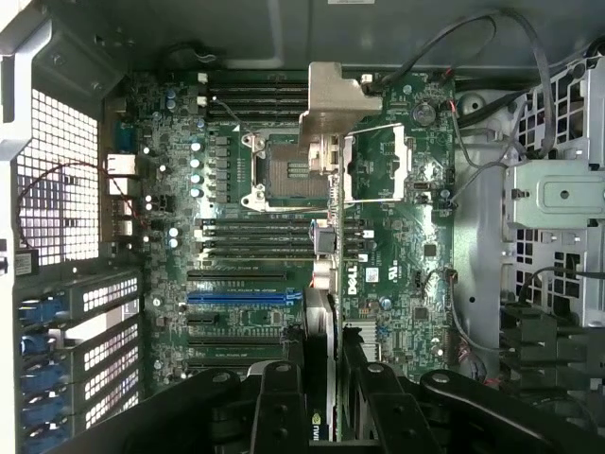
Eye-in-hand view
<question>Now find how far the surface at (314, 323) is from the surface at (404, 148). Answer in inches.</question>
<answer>7.5</answer>
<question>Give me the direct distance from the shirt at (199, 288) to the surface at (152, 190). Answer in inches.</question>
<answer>Shirt not found.</answer>
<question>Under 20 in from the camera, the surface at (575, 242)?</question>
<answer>Yes.</answer>
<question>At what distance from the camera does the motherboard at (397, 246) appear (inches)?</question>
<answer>13.4</answer>
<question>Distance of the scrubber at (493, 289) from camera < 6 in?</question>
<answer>Scrubber not found.</answer>
